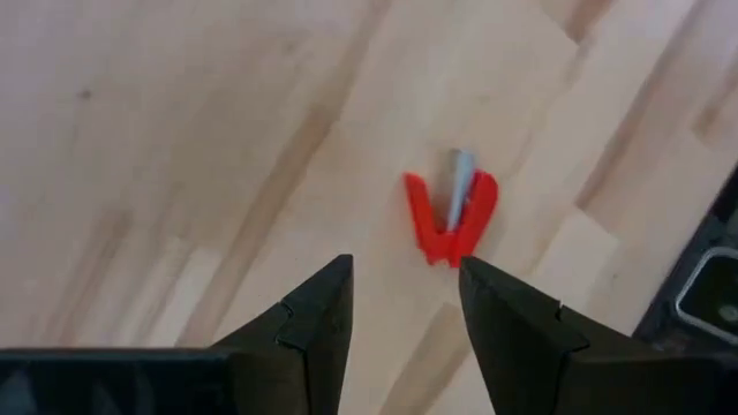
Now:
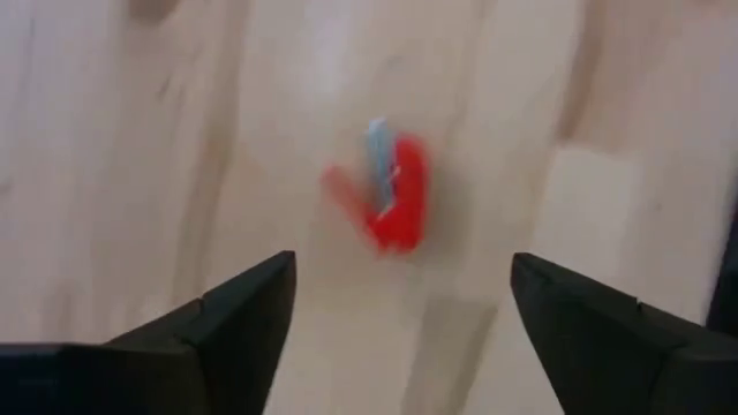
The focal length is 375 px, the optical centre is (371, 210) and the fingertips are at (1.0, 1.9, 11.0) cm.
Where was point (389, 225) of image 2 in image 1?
[450, 244]
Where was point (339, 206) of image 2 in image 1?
[408, 211]
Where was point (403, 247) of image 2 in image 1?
[450, 265]
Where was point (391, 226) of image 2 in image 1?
[451, 245]
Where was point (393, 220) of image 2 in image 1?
[455, 241]
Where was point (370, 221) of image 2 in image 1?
[431, 234]
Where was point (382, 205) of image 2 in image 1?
[445, 223]
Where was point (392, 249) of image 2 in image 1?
[442, 264]
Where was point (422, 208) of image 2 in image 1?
[479, 238]
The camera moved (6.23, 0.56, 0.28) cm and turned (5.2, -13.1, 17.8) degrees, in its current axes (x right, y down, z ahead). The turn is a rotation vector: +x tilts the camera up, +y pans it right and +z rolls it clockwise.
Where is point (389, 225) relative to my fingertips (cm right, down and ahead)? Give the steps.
Same point in image 1: (450, 244)
Lens distortion: small
Corrected for the turn = (450, 244) rotated by (-5.2, 13.1, -17.8) degrees = (559, 240)
Shift in x = 559 - 389 = 170 px
Pixels from centre = 559 - 371 = 188 px
Depth = (focal length * move right - pixels from centre * move ahead) / shift = (375 * 6.23 - 188 * 0.28) / 170 = (2336.25 - 52.64) / 170 = 2283.61 / 170 = 13.4 cm
Right of the camera = (x - centre x) * depth / focal length = (389 - 371) * 13.4 / 375 = 0.6 cm
Down from the camera = (y - centre y) * depth / focal length = (225 - 210) * 13.4 / 375 = 0.5 cm
From the fingertips = (right, down, depth) - fingertips = (0.6, 0.5, 13.4) - (1.0, 1.9, 11.0) = (-0.4, -1.4, 2.4) cm
If I closed now, would that point be between the fingertips? no
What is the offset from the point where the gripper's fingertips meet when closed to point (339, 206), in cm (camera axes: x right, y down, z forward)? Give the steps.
Same point in image 1: (408, 211)
Lens distortion: small
Corrected for the turn = (408, 211) rotated by (-5.2, 13.1, -17.8) degrees = (501, 220)
Shift in x = 501 - 339 = 162 px
Pixels from centre = 501 - 371 = 130 px
Depth = (focal length * move right - pixels from centre * move ahead) / shift = (375 * 6.23 - 130 * 0.28) / 162 = (2336.25 - 36.4) / 162 = 2299.85 / 162 = 14.2 cm
Right of the camera = (x - centre x) * depth / focal length = (339 - 371) * 14.2 / 375 = -1.2 cm
Down from the camera = (y - centre y) * depth / focal length = (206 - 210) * 14.2 / 375 = -0.2 cm
From the fingertips = (right, down, depth) - fingertips = (-1.2, -0.2, 14.2) - (1.0, 1.9, 11.0) = (-2.2, -2.1, 3.2) cm
If I closed now, would that point be between the fingertips? no
